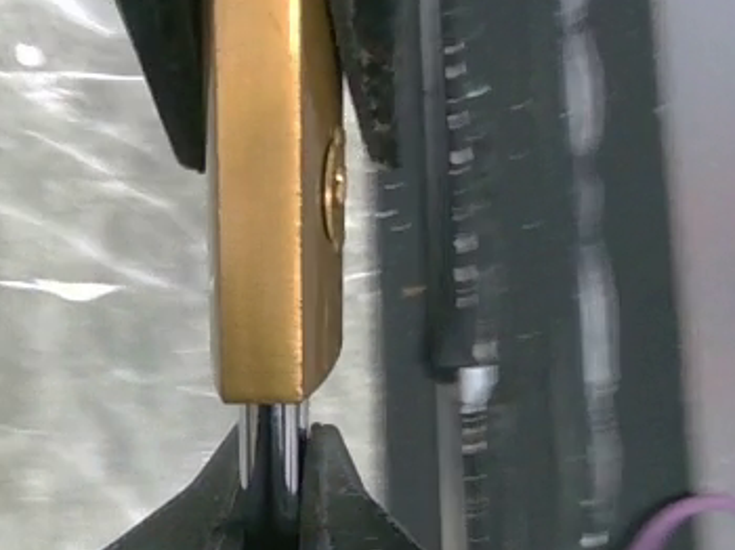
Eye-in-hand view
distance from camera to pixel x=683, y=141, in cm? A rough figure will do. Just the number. 42
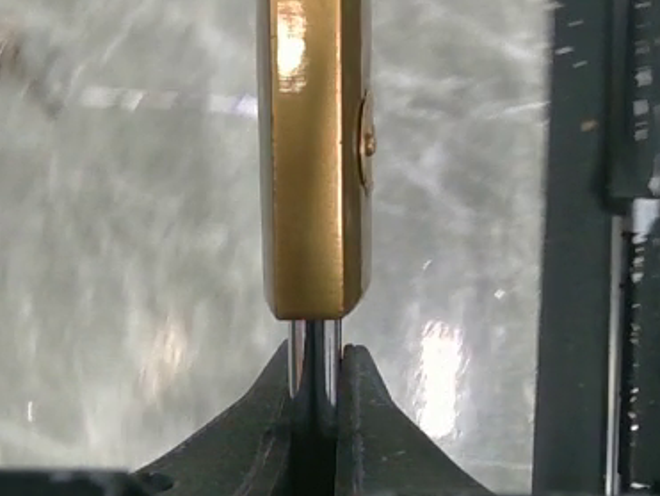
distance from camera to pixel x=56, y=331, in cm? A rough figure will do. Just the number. 27
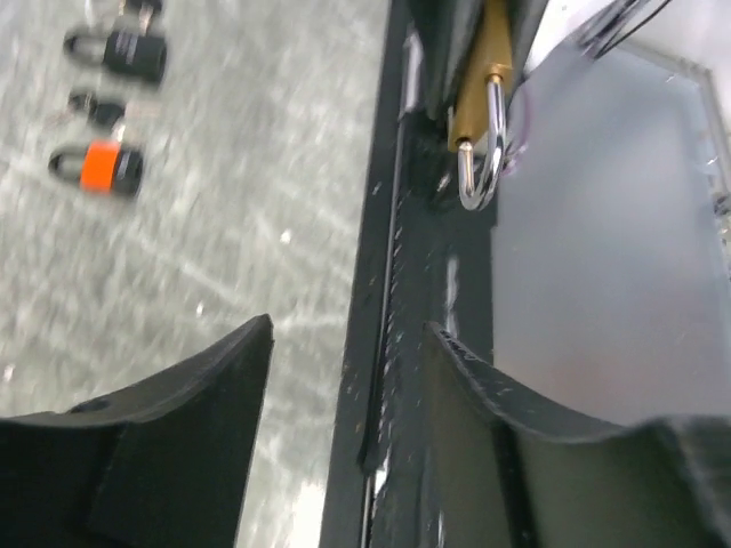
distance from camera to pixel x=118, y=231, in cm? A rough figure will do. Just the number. 39
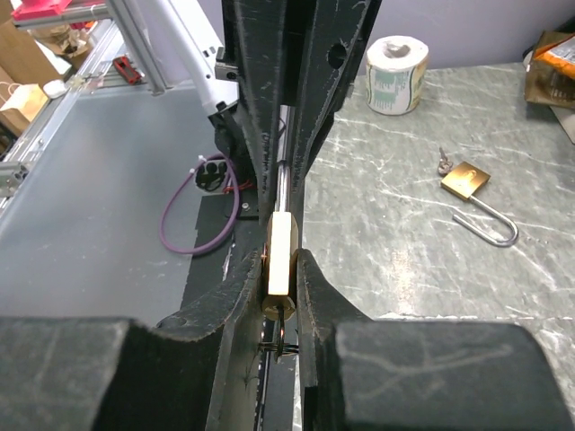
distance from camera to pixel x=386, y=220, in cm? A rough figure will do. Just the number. 51
